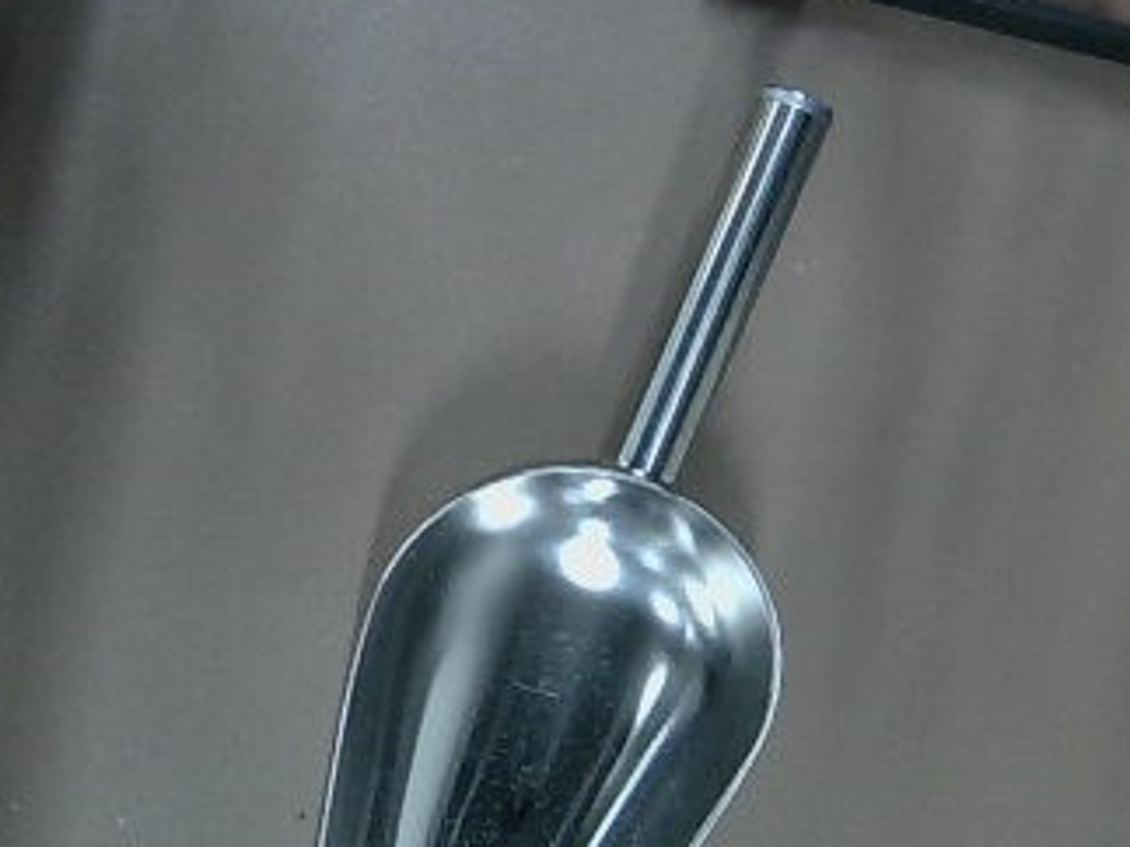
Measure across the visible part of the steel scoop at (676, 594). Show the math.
Real size ≈ 7.9 cm
Edges: (486, 483), (782, 656)
Size in pixels = √((782 − 486)² + (656 − 483)²) = 343 px
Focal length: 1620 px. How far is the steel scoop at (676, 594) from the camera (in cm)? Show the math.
Depth = focal length × real size / size in pixels = 1620 × 7.9 / 343 = 37.3 cm
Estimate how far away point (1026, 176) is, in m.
0.424
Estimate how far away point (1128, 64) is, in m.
0.426
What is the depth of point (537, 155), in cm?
41.8
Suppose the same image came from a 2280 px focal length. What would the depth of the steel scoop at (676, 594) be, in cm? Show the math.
Depth = focal length × real size / size in pixels = 2280 × 7.9 / 343 = 52.5 cm
